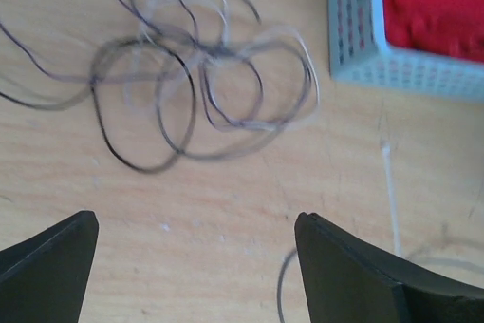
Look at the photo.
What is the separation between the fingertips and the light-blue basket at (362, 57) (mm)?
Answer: 269
